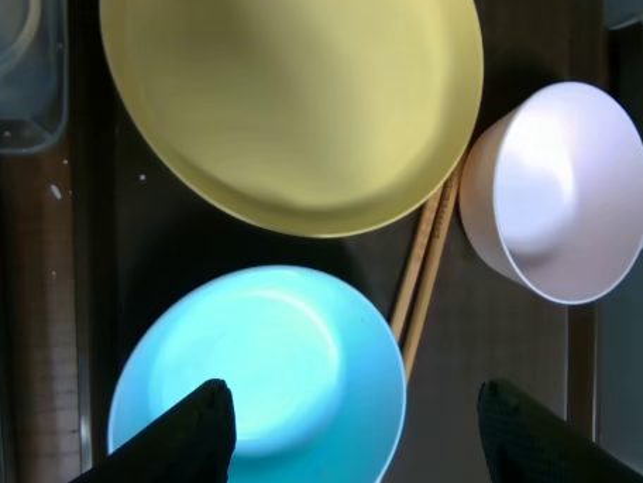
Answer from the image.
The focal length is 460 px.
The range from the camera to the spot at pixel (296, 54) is 23cm.
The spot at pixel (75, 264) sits 20cm from the camera.
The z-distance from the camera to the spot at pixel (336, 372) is 24cm.
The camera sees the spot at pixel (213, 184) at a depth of 22cm.
